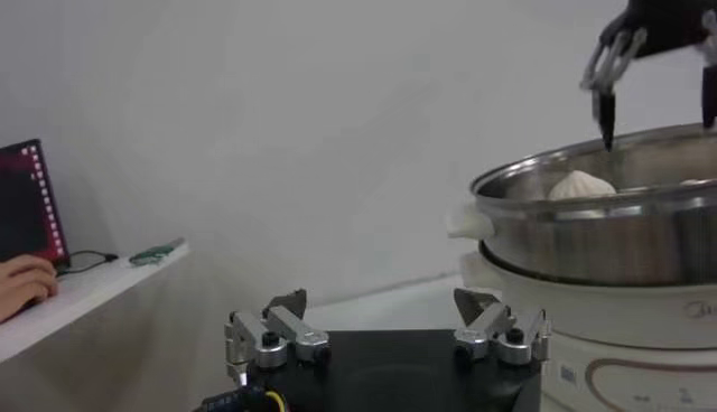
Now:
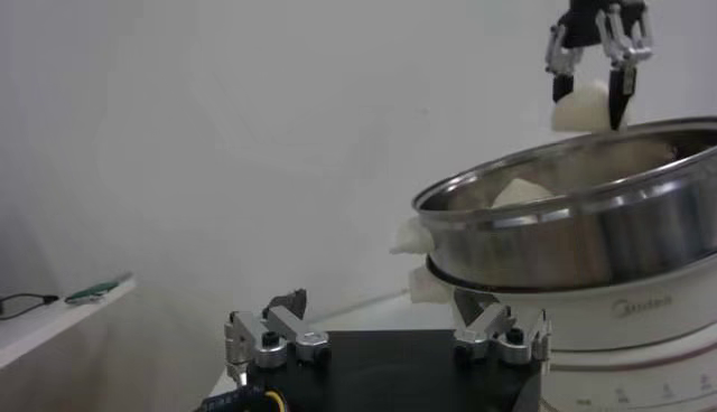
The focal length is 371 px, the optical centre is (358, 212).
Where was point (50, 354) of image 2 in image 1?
[112, 306]
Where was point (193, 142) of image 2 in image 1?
[248, 117]
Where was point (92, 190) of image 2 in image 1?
[153, 158]
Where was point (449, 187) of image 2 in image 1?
[508, 174]
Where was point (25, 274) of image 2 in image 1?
[92, 233]
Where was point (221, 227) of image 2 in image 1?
[270, 201]
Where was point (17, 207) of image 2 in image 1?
[87, 170]
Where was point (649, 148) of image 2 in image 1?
out of view
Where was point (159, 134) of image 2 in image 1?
[217, 108]
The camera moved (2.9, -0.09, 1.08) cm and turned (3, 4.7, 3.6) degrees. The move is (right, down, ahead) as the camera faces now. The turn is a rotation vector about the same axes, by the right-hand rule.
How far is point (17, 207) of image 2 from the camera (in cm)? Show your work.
In image 1: (87, 170)
Lens distortion: small
Corrected for the turn = (87, 170) rotated by (-3, -4.7, -3.6) degrees = (37, 207)
Shift in x = 37 − 17 = 20 px
Pixels from centre = 37 − 358 = -321 px
Depth = (focal length × move right − pixels from centre × move ahead) ÷ shift = (371 × 2.9 − (-321) × 1.08) ÷ 20 = (1075.9 − (-346.68)) ÷ 20 = 1422.58 ÷ 20 = 71.1 cm
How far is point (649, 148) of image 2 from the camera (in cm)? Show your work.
In image 1: out of view, so can't triangulate
Depth by eye ≈ 42.3 cm
